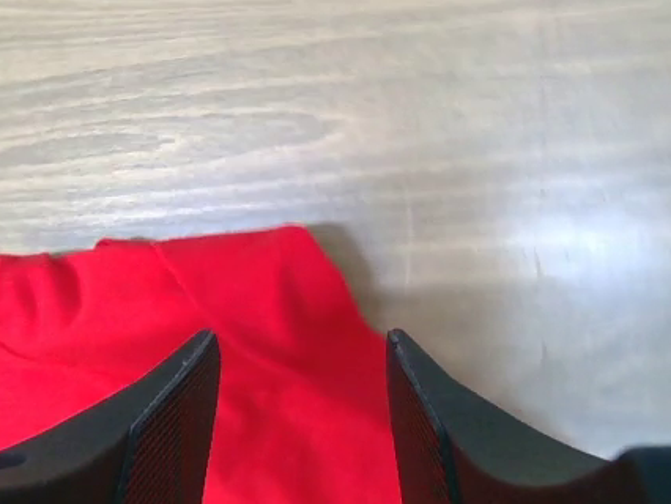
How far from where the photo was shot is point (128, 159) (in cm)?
24.7

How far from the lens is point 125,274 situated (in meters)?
0.222

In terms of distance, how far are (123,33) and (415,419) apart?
0.689ft

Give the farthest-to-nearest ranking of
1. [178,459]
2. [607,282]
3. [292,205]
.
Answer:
[292,205] > [607,282] > [178,459]

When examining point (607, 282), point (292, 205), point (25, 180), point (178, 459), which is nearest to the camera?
point (178, 459)

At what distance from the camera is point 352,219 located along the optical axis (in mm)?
230

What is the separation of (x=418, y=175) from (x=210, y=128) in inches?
3.25

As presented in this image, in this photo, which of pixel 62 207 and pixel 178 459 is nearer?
pixel 178 459

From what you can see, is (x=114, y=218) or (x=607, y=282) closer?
(x=607, y=282)

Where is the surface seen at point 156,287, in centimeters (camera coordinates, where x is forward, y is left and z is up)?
(22.0, 6.4, -1.3)

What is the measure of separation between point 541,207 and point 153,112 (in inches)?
5.99

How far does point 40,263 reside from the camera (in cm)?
22.7

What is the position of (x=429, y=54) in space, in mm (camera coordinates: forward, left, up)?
(223, -34, 71)

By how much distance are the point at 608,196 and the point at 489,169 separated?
0.041m

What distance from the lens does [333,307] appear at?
210 millimetres

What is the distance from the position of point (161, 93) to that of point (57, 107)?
0.047 meters

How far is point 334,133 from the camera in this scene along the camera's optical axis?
231mm

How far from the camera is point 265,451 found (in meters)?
0.236

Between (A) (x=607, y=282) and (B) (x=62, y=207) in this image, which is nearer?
(A) (x=607, y=282)

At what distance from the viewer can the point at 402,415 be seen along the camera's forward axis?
4.70 inches

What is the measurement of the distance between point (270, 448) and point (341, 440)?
0.028 meters

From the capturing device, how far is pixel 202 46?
0.241m

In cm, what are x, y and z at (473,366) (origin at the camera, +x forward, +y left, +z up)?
(22.2, -4.9, -4.1)
